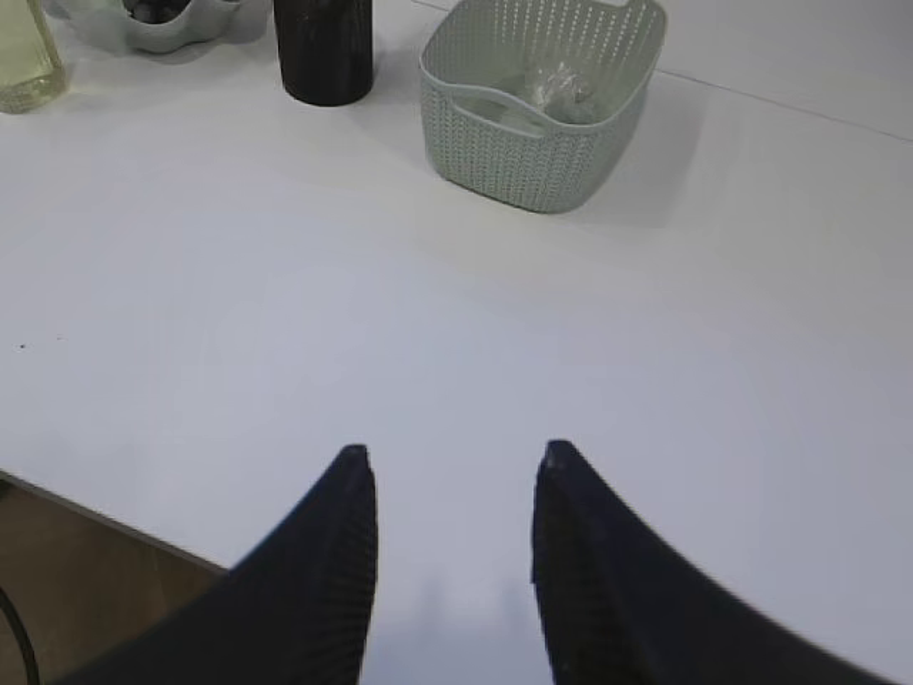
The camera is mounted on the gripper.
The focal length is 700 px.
How much left-right adjustment before the fingers are lined up with the basket near (492, 143) (cm)? Use signs: + is right.
=> +3.5
